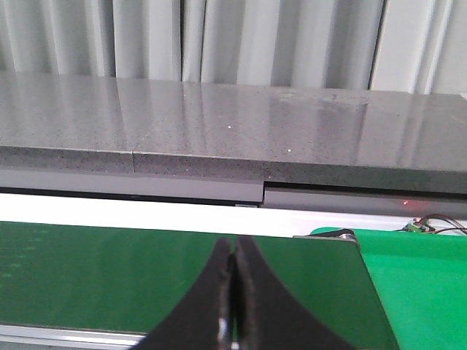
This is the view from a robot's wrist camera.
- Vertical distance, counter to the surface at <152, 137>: 0.0 cm
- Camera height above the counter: 22.7 cm
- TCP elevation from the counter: 15.1 cm
